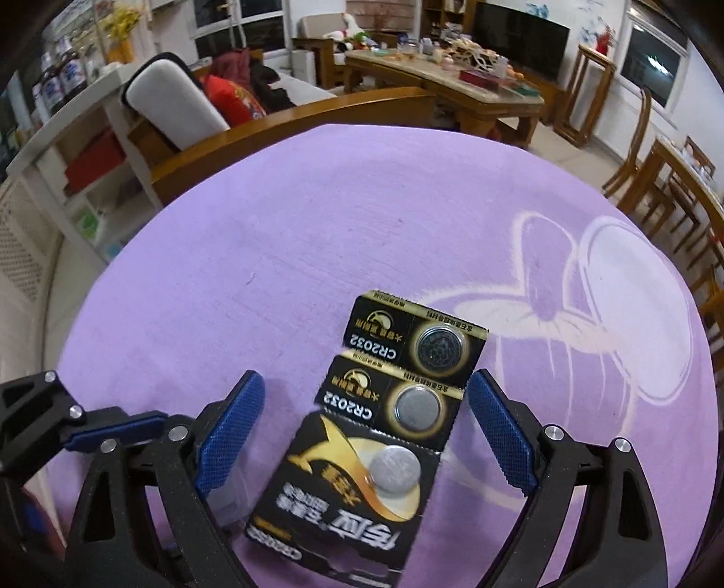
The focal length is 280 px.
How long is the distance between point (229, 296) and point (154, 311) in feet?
0.181

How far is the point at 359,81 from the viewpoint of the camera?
5.703ft

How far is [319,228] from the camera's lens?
17.7 centimetres

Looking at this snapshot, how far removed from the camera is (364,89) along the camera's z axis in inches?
68.88

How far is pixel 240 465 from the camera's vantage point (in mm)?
104

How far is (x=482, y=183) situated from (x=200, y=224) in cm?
22.0

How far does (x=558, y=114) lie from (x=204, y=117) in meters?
3.094

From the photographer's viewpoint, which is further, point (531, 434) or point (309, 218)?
point (309, 218)

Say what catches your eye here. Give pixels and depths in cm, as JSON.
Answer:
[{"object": "purple cloth", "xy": [226, 271], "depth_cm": 16.0}]

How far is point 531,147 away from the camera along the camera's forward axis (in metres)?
1.663

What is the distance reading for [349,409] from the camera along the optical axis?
11.4 cm

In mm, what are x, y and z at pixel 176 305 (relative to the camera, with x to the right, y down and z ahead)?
(-115, 1, 146)

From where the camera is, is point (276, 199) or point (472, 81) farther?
point (472, 81)

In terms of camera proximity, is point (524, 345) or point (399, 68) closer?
point (524, 345)

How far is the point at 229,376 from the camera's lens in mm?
129

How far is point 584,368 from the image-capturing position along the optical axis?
0.130 m

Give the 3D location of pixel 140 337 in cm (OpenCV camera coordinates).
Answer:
(-13.9, 2.1, 13.3)

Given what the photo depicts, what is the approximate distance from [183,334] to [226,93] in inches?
34.13
